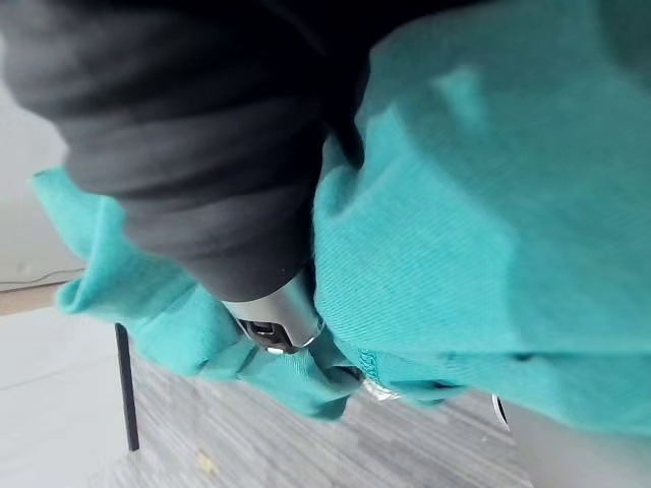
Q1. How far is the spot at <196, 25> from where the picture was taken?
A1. Its depth is about 1.8 inches.

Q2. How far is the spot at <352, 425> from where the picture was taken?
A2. Its depth is about 30.8 inches.

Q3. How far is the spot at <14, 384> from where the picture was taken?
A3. Its depth is about 57.3 inches.

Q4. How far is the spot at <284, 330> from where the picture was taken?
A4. Its depth is about 3.4 inches.

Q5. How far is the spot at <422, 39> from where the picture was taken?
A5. Its depth is about 2.1 inches.

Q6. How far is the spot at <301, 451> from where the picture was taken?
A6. Its depth is about 35.5 inches.

